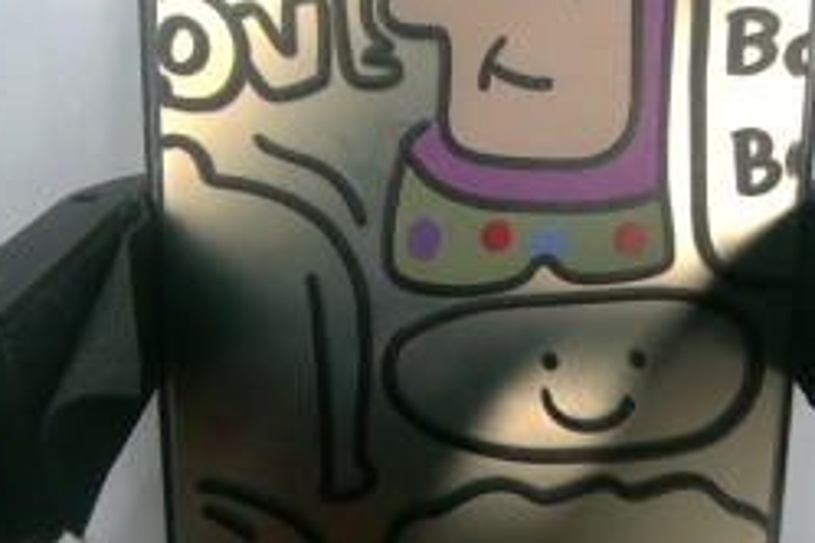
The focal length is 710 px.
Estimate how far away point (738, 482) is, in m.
0.083
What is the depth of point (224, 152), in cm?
7.6
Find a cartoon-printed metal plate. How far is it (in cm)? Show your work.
Position in the image: (482, 103)
Edges: (165, 258), (790, 258)
Size in pixels = 790 − 165 = 625 px
Real size ≈ 7.0 cm
Distance from the camera = focal length × real size / size in pixels = 710 × 7.0 / 625 = 8.0 cm
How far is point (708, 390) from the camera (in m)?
0.080
